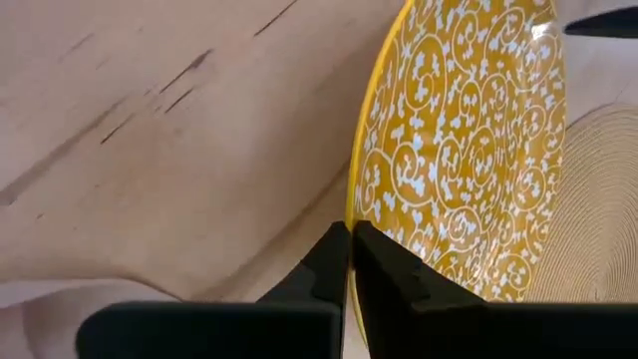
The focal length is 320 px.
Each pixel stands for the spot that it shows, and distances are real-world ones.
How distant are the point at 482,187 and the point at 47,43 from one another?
8.42 inches

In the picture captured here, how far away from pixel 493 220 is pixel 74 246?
22.0 centimetres

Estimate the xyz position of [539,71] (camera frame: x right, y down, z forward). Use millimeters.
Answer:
(136, -69, 199)

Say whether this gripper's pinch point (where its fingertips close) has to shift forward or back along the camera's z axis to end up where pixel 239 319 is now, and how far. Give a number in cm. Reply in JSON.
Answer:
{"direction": "back", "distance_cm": 7.5}

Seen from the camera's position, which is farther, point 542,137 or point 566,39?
point 566,39

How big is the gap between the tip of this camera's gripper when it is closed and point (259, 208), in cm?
5.4

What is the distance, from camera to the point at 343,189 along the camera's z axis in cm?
16.7

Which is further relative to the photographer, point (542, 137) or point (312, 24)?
point (542, 137)

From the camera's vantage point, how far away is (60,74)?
10.7cm

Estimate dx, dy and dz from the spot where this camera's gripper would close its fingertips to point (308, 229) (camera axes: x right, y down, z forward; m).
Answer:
(-0.017, 0.004, 0.051)

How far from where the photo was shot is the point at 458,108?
170 mm

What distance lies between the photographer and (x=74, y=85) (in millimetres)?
109

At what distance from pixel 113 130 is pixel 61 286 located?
0.059m

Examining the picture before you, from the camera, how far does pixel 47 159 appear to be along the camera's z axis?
10.8 centimetres

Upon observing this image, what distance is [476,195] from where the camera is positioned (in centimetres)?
19.2

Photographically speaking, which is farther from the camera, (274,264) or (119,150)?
(274,264)

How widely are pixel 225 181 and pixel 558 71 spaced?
0.211 m

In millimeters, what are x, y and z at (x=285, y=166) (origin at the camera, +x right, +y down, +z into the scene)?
(-17, -8, 149)

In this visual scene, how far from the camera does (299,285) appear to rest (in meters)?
0.063

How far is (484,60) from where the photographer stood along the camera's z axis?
0.173 metres

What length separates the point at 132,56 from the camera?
11.5 centimetres

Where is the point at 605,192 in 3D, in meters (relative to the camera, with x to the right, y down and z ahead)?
(0.274, 0.010, 0.307)

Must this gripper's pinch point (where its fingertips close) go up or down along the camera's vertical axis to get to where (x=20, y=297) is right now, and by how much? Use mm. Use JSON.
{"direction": "down", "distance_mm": 20}

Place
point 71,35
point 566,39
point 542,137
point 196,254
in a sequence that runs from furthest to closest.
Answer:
point 566,39 → point 542,137 → point 196,254 → point 71,35

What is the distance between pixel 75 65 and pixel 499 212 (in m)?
0.231

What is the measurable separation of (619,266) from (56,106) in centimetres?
49.1

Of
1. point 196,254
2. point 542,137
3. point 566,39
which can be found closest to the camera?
point 196,254
